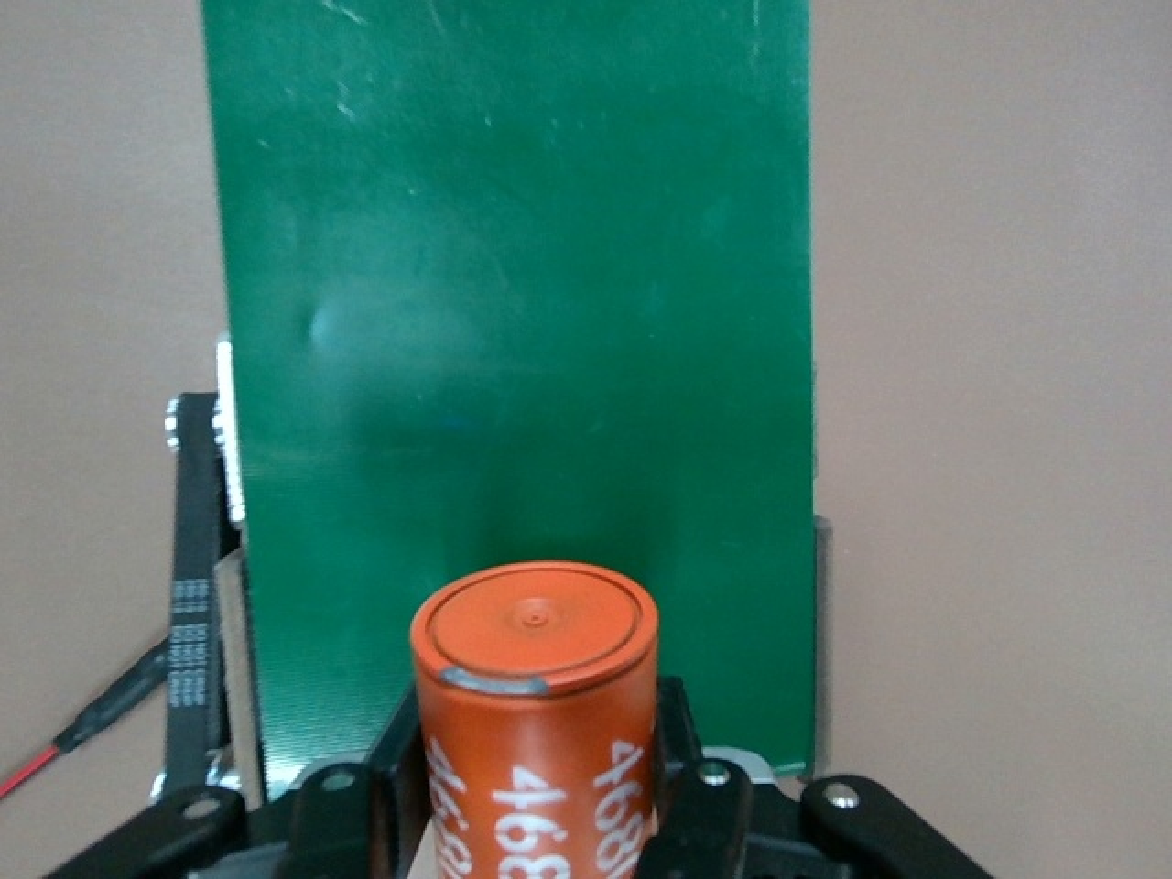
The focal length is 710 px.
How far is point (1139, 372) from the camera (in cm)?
28.7
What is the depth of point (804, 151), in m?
0.182
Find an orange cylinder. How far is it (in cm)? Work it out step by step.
Location: (535, 643)
Opposite edges: (422, 723), (654, 718)
Size in the image = sqrt((654 - 422)^2 + (723 - 718)^2) = 232 px
Actual size ≈ 3.9 cm
Distance from the camera = focal length * actual size / size in the image = 710 * 3.9 / 232 = 11.9 cm
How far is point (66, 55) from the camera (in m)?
0.224
